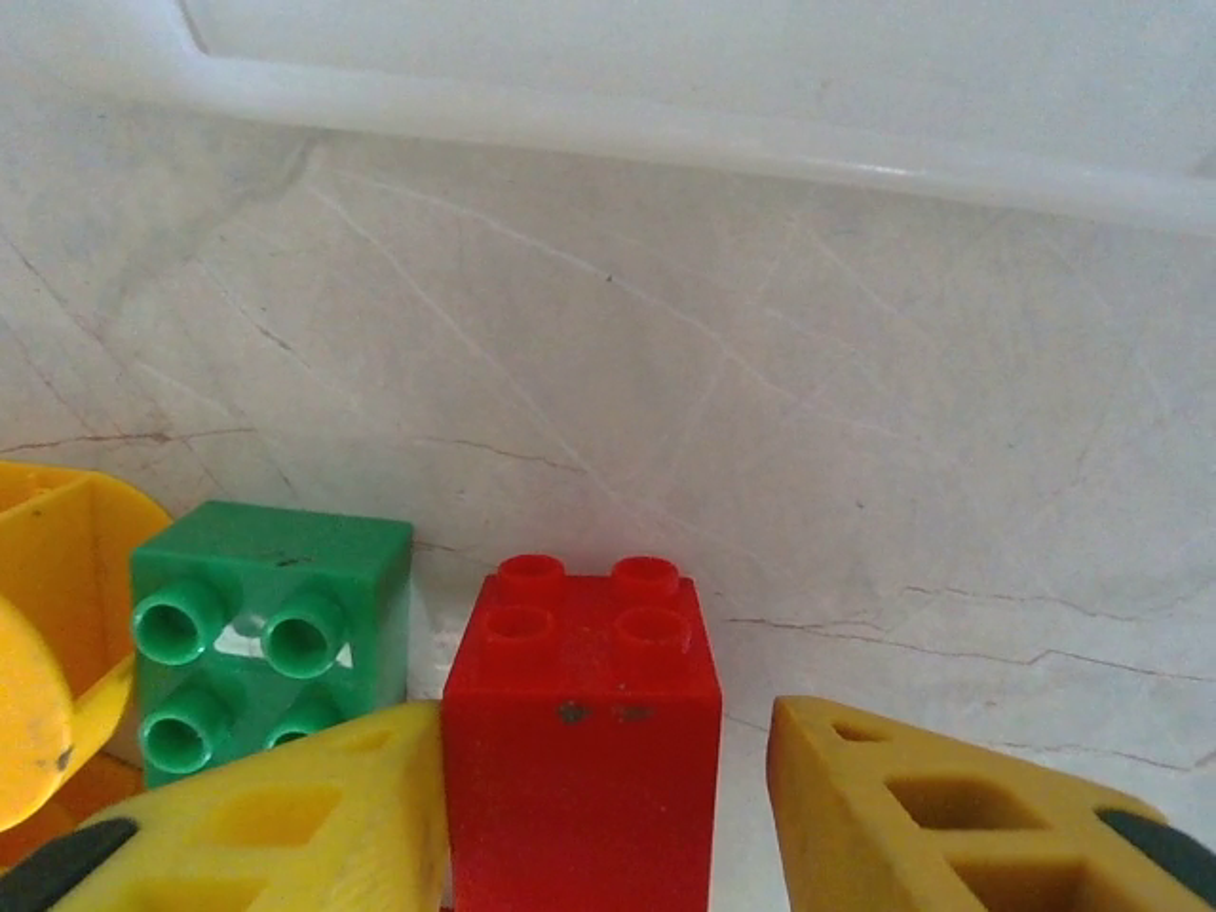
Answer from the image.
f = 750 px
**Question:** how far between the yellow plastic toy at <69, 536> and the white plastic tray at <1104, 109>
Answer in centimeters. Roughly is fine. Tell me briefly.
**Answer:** Straight line: 15 centimetres.

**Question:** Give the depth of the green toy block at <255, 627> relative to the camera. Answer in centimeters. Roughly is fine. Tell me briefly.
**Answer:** Roughly 9 centimetres from the viewpoint.

